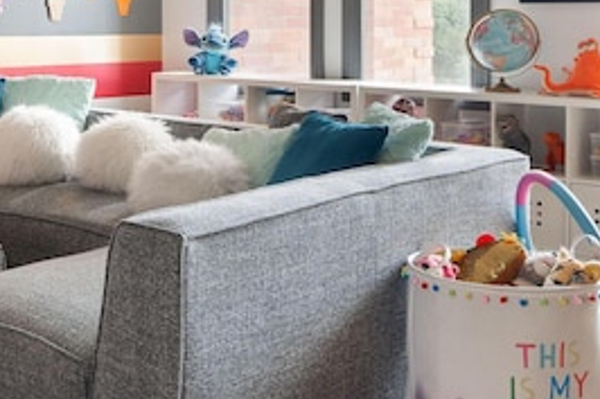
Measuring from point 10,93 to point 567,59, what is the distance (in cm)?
251

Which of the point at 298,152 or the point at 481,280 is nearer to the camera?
the point at 481,280

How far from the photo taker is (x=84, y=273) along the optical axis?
2.42 meters

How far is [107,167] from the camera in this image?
353 centimetres

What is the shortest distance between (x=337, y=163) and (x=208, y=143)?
659mm

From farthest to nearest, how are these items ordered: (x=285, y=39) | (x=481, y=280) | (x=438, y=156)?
(x=285, y=39), (x=438, y=156), (x=481, y=280)

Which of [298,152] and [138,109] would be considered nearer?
[298,152]

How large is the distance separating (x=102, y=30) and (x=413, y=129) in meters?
3.51

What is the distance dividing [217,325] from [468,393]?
0.59 meters

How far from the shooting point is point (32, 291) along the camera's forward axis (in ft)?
7.42

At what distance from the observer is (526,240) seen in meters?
2.74

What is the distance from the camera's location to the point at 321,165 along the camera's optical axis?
8.83ft

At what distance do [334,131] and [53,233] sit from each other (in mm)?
1114

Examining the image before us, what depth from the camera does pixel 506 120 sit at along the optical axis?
4.86m

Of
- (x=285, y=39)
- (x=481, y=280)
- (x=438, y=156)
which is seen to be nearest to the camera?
(x=481, y=280)

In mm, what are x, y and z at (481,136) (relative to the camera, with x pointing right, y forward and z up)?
(821, 4972, 295)

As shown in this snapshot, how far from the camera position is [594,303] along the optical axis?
7.35 ft

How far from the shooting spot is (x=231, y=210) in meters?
2.02

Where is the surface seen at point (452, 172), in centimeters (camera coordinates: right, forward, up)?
(36, 261, 7)

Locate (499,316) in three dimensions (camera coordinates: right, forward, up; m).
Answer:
(0.39, 2.17, -0.23)

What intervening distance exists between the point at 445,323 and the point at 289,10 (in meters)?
3.88

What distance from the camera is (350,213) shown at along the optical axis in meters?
2.25

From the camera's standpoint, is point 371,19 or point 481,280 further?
point 371,19
